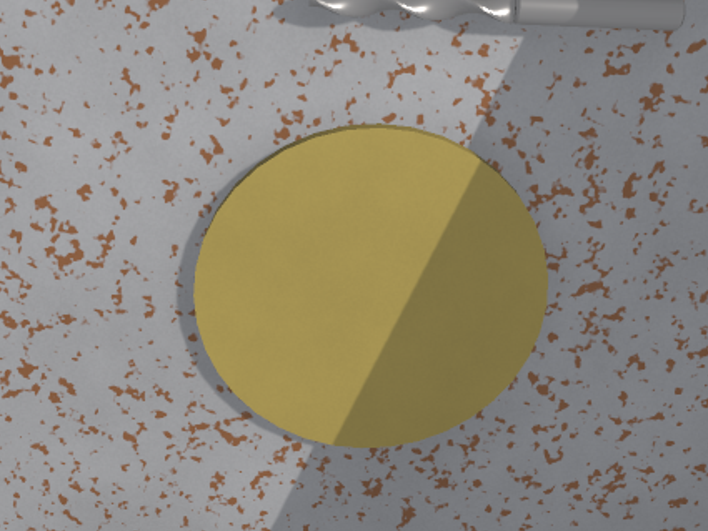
What distance is the spot at pixel (339,481) from the camera at? A rough figure will do.
about 274 mm
How far is the spot at pixel (475,438) from where the picture was taken? A rough figure will do.
about 270 mm
Who is nearer to the camera, the coaster at pixel (370,285) or the spot at pixel (485,530)?
the coaster at pixel (370,285)
